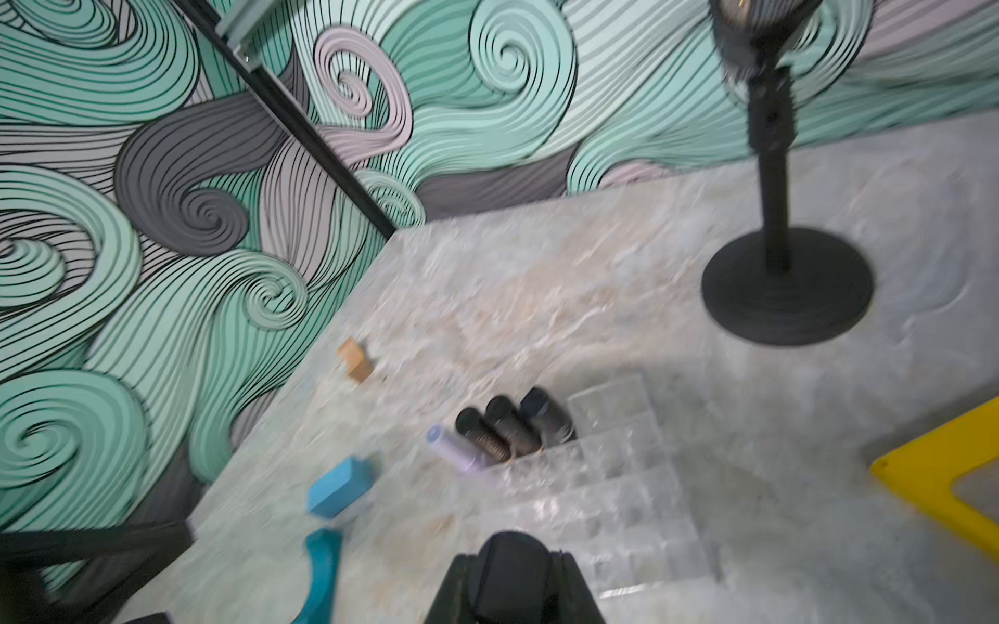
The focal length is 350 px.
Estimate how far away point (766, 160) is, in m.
0.234
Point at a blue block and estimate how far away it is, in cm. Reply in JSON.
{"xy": [348, 479], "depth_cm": 34.1}
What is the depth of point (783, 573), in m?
0.190
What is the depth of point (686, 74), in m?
0.386
